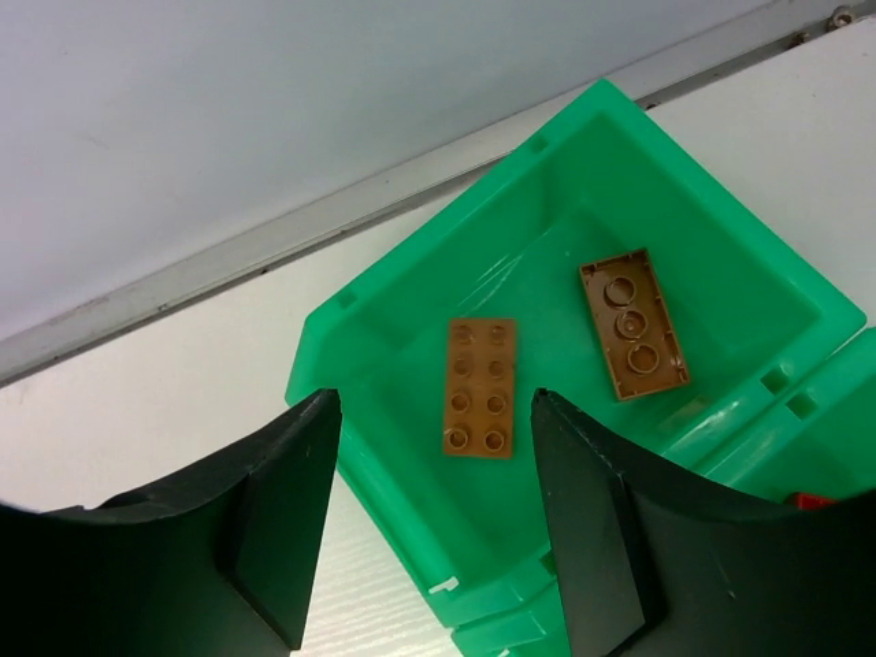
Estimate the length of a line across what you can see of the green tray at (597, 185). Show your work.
Real size ≈ 17.8 cm
Edge pixels: (377, 522), (723, 188)
Apparent size = √((723 − 377)² + (522 − 188)²) = 481 px
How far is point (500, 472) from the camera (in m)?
0.247
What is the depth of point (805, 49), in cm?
26.4
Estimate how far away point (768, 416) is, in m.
0.162
